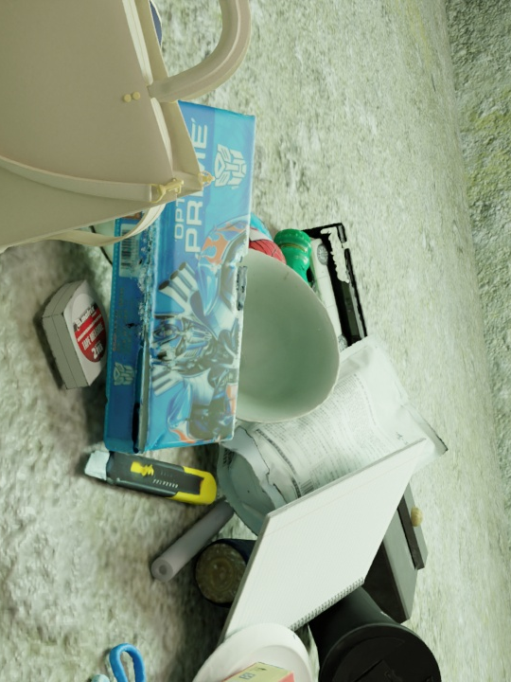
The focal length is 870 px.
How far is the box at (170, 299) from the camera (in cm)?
61.5
